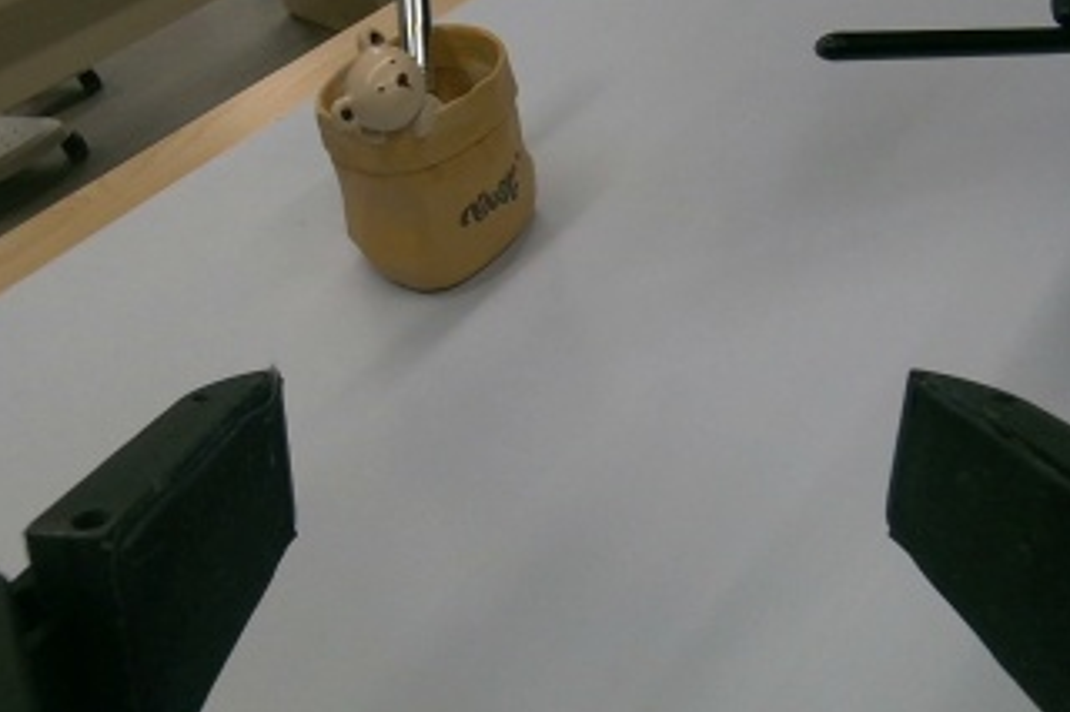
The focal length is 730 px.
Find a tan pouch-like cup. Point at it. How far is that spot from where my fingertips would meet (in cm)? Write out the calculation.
Where the fingertips would meet: pixel (578, 412), depth ≈ 11.4 cm
Tan pouch-like cup: pixel (439, 188), depth ≈ 27.4 cm
Ahead = object depth - fingertip depth = 27.4 - 11.4 = 16.0 cm
Right of the fingertips ≈ -3.9 cm
Down from the fingertips ≈ -7.4 cm
Distance = √(ahead² + right² + down²) = √(16.0² + (-3.9)² + (-7.4)²) = 18.1 cm
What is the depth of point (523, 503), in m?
0.240
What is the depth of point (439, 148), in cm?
26.4
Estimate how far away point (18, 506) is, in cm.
27.7
